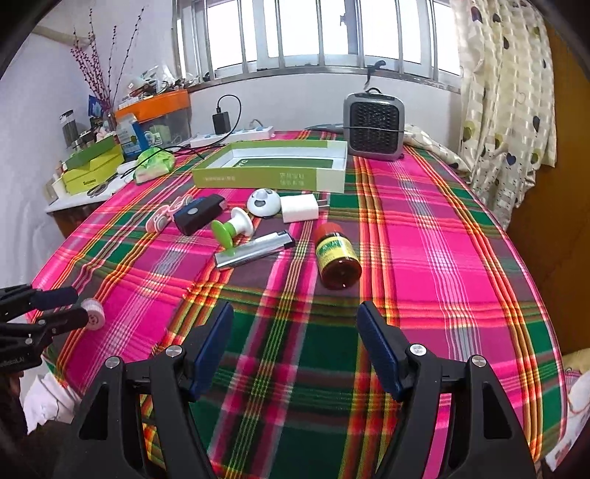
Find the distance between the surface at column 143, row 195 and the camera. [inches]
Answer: 14.3 in.
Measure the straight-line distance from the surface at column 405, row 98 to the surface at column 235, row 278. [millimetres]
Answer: 798 mm.
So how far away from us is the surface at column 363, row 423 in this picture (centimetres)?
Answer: 9.6 cm.
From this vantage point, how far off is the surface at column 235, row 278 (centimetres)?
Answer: 19.2 cm.
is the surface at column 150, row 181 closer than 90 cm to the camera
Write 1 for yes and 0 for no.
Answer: 1
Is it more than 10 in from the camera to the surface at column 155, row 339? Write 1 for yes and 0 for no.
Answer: 0
